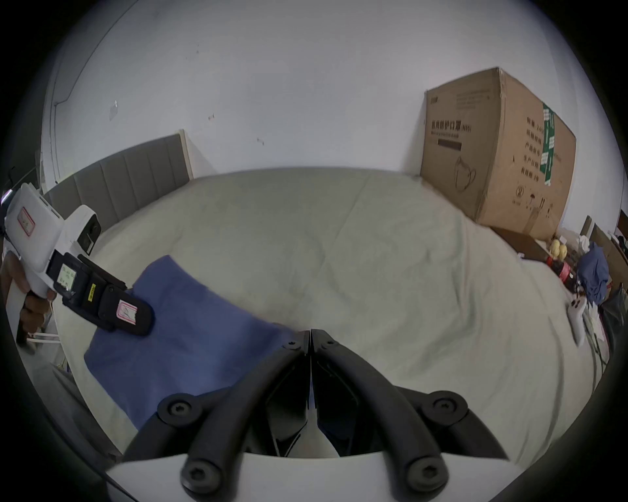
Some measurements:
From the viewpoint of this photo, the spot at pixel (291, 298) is 0.244 m away.
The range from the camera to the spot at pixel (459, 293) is 0.229 m.
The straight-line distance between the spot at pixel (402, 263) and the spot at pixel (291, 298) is 0.191 m.
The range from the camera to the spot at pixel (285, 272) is 0.286 m.
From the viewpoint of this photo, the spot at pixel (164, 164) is 0.825 m away.
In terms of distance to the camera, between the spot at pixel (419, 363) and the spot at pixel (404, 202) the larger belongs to the spot at pixel (404, 202).
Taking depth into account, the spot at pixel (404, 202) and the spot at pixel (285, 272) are 0.435 m apart.
